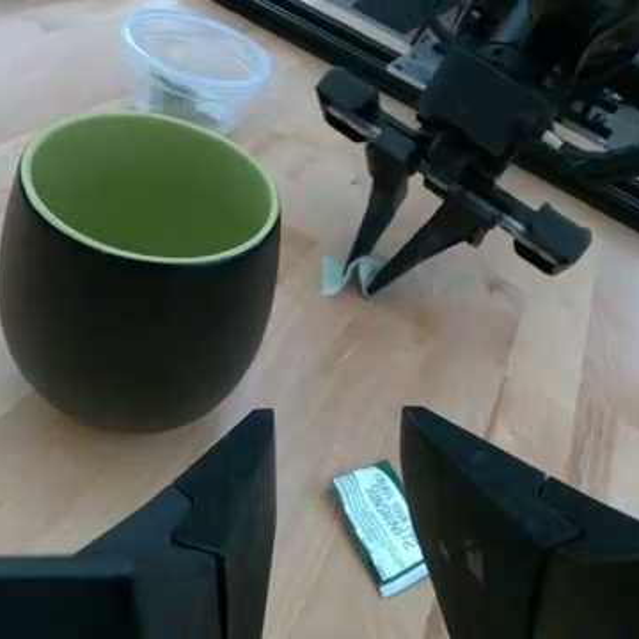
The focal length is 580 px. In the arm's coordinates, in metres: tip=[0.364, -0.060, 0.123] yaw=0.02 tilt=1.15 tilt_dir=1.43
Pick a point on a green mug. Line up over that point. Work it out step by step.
Green mug: at (141, 236)
Spot straight below the gripper: (179, 630)
Gap right in the picture ≈ -0.046 m
Gap up in the picture ≈ 0.130 m
Picture right, in the arm's axes = (cos(yaw), sin(yaw)) = (cos(0.02), sin(0.02)) = (1.000, 0.020)
Picture up, in the arm's axes = (-sin(yaw), cos(yaw)) = (-0.020, 1.000)
Move = gap right × picture right + gap up × picture up = -0.046 × (1.000, 0.020) + 0.130 × (-0.020, 1.000) = (-0.049, 0.129) m
Goal = tip + move = (0.364, -0.060) + (-0.049, 0.129) = (0.315, 0.069) m
Length of the move = √((-0.049)² + 0.129²) = 0.138 m
Lined up to begin with (within 0.02 m)? 0.138 ≥ 0.02, so no
